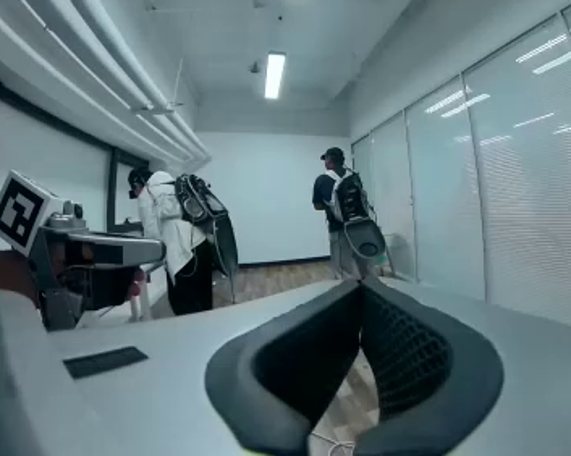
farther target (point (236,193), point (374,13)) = Point (236,193)
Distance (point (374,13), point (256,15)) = 4.8 ft
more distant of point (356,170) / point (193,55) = Point (356,170)
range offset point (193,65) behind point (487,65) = 7.2 ft
